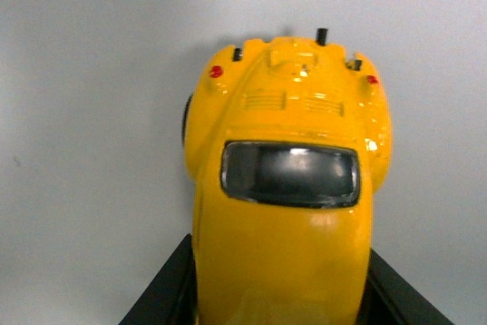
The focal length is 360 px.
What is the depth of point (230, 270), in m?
0.070
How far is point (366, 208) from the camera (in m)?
0.070
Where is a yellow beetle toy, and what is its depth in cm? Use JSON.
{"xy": [282, 235], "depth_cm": 6.7}
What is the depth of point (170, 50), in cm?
10.4
